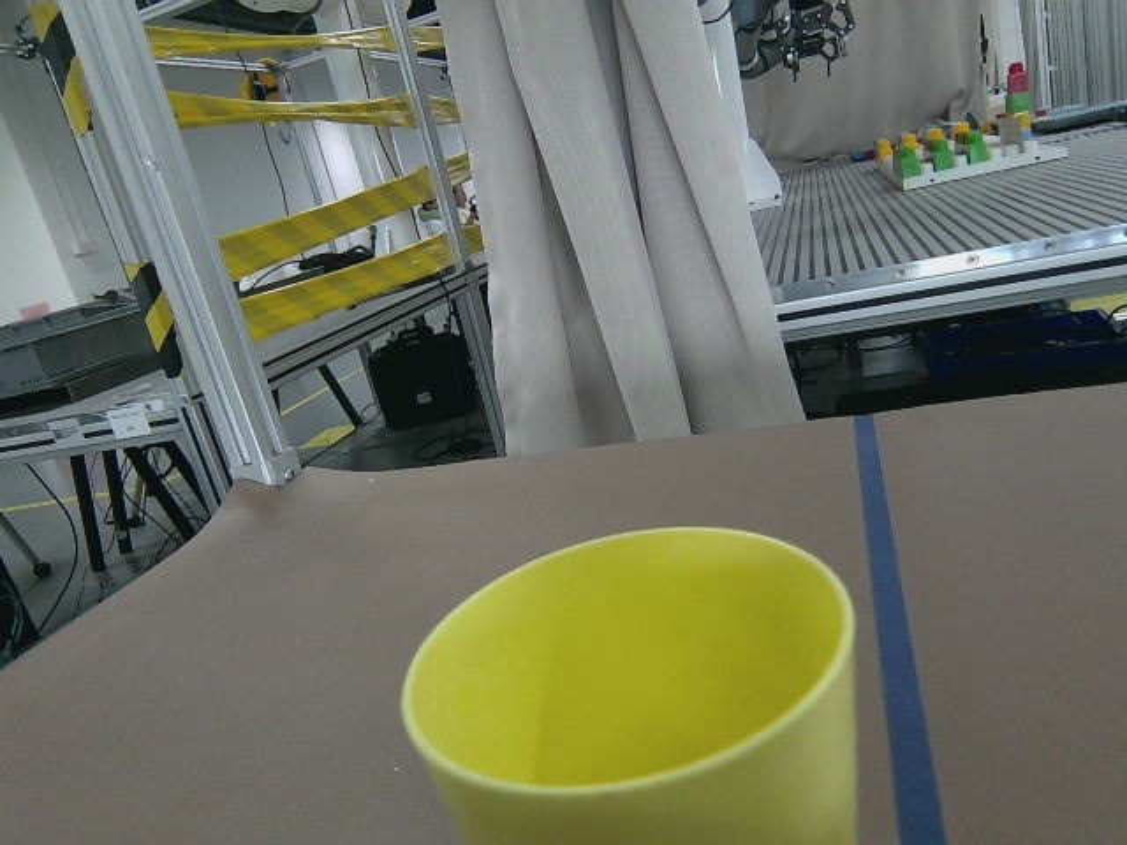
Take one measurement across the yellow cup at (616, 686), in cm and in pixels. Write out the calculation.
Real size ≈ 7.6 cm
Endpoints: (405, 686), (853, 686)
Size in pixels = 853 - 405 = 448 px
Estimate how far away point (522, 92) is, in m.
0.932
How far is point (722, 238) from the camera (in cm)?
93.6
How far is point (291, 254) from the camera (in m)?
1.687
